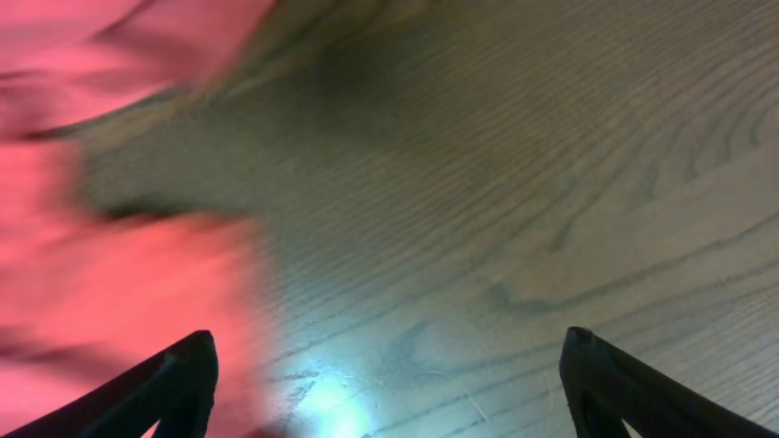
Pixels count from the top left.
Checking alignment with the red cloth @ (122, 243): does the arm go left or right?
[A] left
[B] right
[A] left
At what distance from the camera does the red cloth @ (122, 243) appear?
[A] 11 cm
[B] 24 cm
[B] 24 cm
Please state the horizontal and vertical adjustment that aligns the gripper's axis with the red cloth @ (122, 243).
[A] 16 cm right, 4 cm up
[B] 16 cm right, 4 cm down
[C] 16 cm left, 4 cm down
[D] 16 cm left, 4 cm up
[C] 16 cm left, 4 cm down
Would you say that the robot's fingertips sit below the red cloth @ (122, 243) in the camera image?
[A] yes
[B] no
[A] yes
